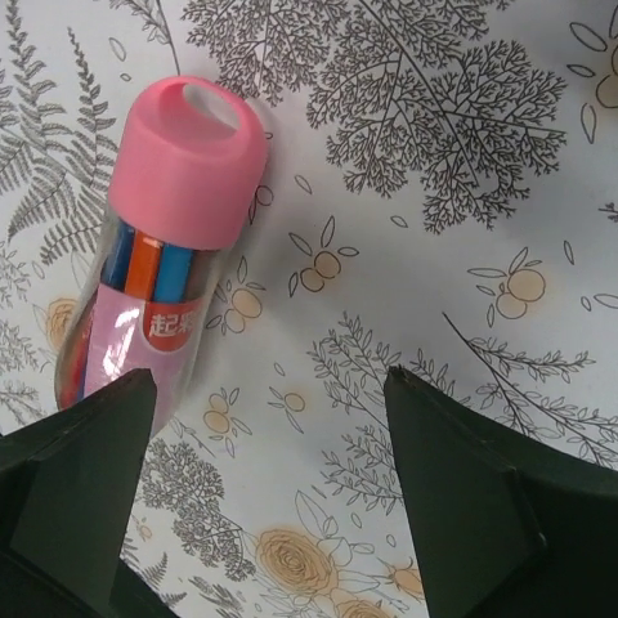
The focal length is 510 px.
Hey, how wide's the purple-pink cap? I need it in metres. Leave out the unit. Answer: 0.040
